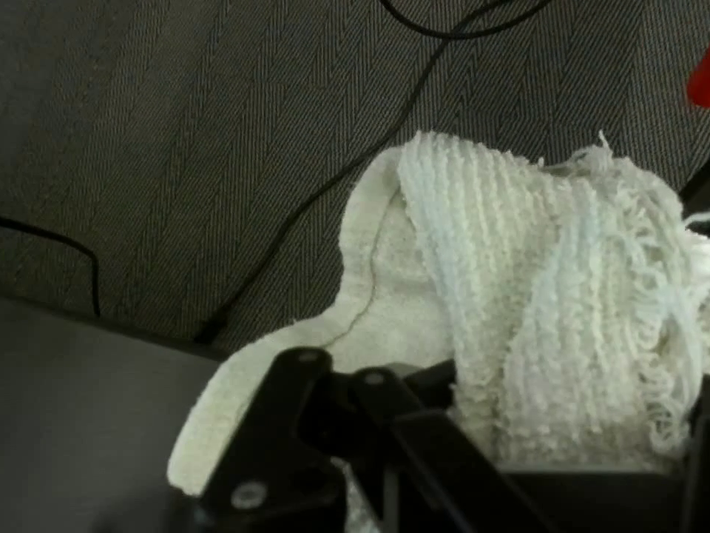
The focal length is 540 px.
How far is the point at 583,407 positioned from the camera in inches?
4.42

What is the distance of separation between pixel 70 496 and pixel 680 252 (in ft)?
0.592

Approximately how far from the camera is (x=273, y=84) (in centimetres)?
115.7

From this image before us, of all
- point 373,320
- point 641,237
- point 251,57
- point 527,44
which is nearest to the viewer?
point 641,237

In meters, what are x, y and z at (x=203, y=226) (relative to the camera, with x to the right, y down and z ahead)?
(-0.306, -0.080, 1.134)

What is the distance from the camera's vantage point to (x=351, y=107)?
1.093 metres

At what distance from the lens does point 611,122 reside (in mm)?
912

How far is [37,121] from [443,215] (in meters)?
1.429

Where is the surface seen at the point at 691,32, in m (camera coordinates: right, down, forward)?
(0.580, -0.403, 0.895)

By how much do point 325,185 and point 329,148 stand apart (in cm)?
7.7

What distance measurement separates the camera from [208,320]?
3.572 feet

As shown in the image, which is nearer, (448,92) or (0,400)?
(0,400)

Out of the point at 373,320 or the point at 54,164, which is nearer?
the point at 373,320

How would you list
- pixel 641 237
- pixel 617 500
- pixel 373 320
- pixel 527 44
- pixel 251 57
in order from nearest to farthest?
pixel 617 500 → pixel 641 237 → pixel 373 320 → pixel 527 44 → pixel 251 57

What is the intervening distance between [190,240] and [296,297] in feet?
0.867

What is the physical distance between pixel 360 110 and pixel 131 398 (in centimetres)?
98.3

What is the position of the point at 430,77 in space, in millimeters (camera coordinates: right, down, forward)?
(145, -359, 1024)

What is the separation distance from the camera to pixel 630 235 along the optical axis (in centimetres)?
12.2

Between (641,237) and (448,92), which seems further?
(448,92)

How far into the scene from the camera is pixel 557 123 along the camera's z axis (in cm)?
93.9

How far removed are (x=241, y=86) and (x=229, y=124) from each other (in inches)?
3.43

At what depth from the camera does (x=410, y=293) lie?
0.148m

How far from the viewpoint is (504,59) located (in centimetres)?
98.7
